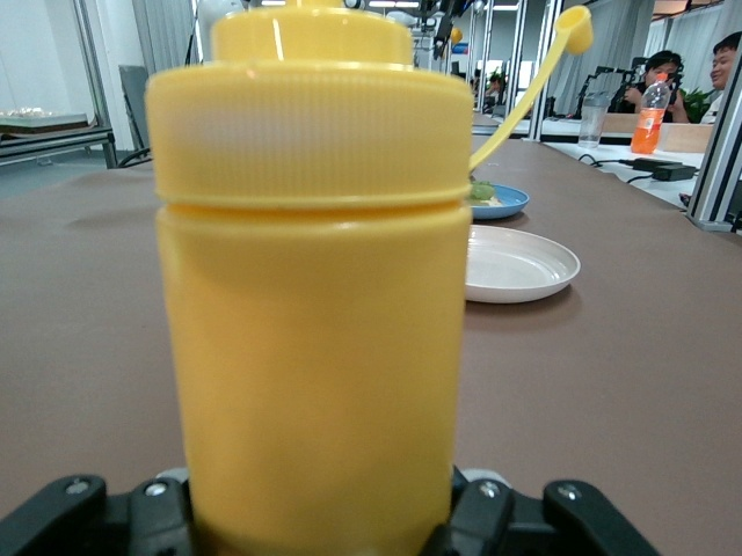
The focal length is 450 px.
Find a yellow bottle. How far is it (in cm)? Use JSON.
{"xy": [313, 155], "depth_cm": 6.5}
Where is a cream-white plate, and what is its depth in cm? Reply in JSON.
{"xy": [514, 266], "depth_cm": 50.0}
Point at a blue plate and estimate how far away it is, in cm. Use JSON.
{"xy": [518, 197], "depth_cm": 76.4}
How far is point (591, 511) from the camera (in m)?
0.097
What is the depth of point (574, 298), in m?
0.443
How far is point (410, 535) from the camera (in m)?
0.092
